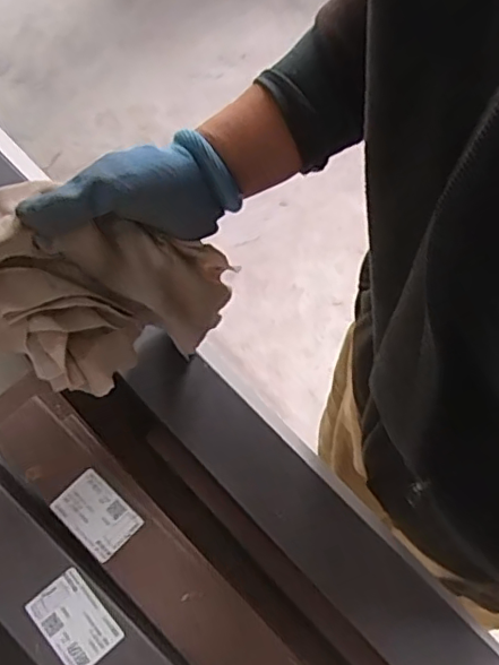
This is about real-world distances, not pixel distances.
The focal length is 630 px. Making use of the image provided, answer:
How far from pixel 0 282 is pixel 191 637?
26.8 cm

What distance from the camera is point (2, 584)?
432 millimetres

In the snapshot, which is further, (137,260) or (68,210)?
(137,260)

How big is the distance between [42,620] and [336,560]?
0.22m

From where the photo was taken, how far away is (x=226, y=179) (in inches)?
16.84

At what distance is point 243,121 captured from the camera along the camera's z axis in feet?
1.37

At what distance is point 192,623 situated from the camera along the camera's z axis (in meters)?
0.42

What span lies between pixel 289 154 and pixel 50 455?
11.15 inches

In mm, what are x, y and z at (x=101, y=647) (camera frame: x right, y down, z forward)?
(-99, 210, 411)

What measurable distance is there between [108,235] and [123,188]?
0.04 metres

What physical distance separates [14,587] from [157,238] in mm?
261

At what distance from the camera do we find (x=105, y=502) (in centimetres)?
46.3

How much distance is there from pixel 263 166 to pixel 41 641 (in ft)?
1.16

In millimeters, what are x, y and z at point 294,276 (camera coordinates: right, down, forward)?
(116, -144, 1640)

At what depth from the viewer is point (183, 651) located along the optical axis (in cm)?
41.6

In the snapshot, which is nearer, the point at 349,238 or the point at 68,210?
the point at 68,210

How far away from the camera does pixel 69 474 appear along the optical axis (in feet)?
1.55

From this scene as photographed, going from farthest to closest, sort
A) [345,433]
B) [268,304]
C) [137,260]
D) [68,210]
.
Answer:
[268,304]
[345,433]
[137,260]
[68,210]

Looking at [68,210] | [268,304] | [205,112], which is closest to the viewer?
[68,210]

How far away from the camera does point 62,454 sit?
48.1 centimetres

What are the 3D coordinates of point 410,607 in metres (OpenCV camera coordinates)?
(0.122, 0.209, 0.472)

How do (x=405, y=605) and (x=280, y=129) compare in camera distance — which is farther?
(x=405, y=605)

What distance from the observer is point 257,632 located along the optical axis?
42.7 centimetres
